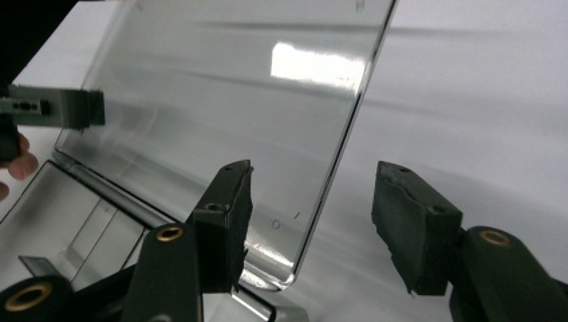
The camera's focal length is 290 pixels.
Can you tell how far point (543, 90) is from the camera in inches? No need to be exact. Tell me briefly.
From the lens, point (543, 90) is about 5 in away.
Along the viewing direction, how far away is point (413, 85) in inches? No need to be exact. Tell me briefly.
The camera sees point (413, 85) at a depth of 6 in.
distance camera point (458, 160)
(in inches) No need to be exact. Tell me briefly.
From the viewpoint of this photo, point (458, 160) is 5 in away.
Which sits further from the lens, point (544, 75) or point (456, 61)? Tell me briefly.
Checking point (456, 61) against point (544, 75), the farther from the camera turns out to be point (456, 61).
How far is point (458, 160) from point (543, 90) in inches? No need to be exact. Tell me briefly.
Between point (458, 160) and point (543, 90), the distance is 2 in.
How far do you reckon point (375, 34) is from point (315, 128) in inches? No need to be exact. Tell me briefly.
Point (315, 128) lies at a distance from point (375, 34) of about 3 in.
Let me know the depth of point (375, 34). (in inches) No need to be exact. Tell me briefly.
From where the picture was taken, point (375, 34) is about 7 in away.
